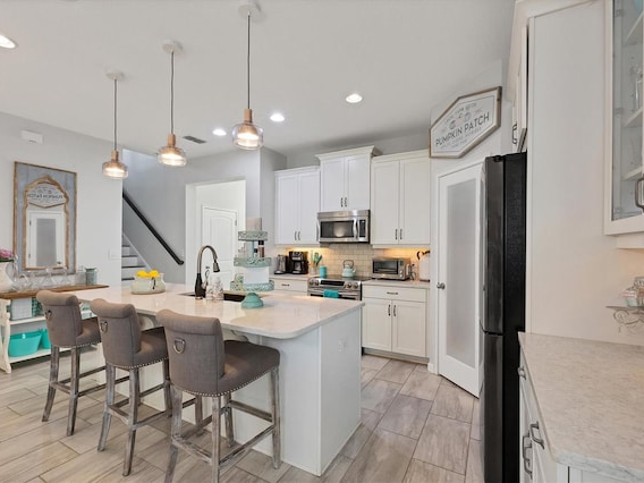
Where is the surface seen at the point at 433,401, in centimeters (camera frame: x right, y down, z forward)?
(98, 140, 275)

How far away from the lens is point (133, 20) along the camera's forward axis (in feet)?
6.70

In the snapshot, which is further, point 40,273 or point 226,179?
point 226,179

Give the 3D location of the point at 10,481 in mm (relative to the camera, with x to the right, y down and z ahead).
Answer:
(-1775, 1367, 1772)

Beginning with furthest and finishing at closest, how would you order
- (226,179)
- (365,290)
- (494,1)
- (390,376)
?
(226,179), (365,290), (390,376), (494,1)

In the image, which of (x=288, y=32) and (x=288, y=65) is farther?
(x=288, y=65)

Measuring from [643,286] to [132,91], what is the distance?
12.7 feet

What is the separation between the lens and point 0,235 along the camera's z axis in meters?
3.42

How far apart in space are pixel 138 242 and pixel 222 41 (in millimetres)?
4723

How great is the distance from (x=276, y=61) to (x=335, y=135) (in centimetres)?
182

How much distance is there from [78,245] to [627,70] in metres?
5.28

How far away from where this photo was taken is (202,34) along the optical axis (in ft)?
7.08

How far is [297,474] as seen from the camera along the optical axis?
6.05 ft

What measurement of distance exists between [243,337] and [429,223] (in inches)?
100

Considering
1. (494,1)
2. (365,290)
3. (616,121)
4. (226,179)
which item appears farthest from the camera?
(226,179)

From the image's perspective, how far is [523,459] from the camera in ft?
4.48

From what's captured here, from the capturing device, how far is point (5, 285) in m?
3.35

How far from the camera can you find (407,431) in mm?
2296

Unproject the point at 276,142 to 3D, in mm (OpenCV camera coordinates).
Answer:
(-662, -1428, 4499)

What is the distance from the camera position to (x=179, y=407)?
69.1 inches

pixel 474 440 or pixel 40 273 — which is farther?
pixel 40 273

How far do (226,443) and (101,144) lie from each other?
13.9ft

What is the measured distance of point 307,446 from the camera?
6.15 feet
